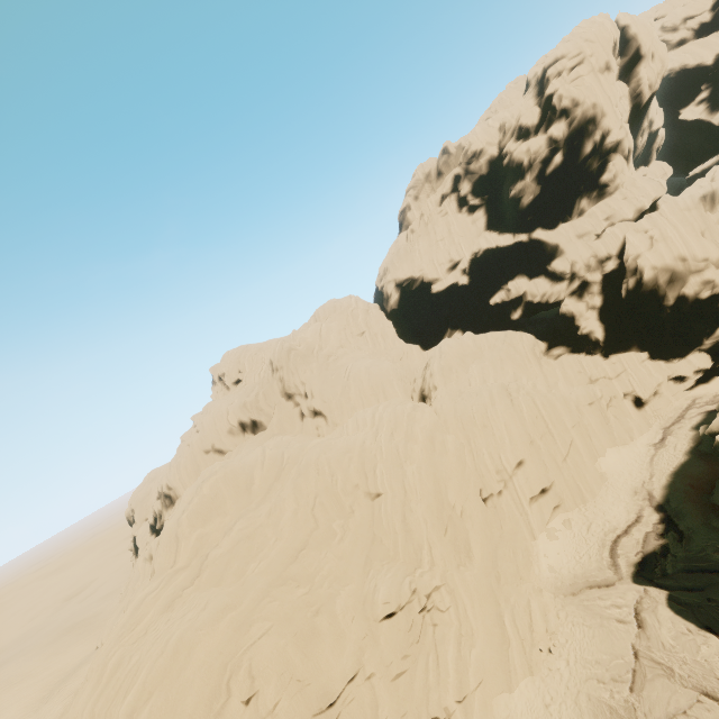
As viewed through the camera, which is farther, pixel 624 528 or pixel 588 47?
pixel 588 47

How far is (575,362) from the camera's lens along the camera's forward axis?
38.1m

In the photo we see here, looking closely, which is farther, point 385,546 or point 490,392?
point 490,392

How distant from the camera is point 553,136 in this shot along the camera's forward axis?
38.3 metres

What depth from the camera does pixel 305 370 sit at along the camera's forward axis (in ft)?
142

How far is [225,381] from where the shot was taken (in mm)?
55594

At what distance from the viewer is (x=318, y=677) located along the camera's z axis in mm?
16203

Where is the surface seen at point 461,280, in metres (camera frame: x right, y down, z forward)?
(13.81, -10.76, 48.84)

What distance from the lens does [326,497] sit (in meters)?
25.4

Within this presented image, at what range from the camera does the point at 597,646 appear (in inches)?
710

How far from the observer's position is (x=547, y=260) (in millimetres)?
41375

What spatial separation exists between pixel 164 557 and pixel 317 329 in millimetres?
34749

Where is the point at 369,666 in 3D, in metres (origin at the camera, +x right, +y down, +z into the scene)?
(0.46, 14.94, 17.48)

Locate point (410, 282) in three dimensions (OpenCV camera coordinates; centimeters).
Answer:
(745, -1122, 5241)

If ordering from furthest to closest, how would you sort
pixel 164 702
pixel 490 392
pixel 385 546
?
pixel 490 392
pixel 385 546
pixel 164 702

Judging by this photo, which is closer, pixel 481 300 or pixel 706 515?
pixel 706 515

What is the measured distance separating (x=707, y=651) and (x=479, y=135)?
54.5 m

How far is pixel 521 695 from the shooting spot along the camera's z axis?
1750 centimetres

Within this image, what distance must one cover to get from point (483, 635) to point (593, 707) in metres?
5.40

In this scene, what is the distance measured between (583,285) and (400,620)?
35516 millimetres

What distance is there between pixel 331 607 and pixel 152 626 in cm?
883

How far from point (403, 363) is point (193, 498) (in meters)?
31.3

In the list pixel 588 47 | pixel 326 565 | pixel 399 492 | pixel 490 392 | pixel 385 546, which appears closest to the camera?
pixel 326 565
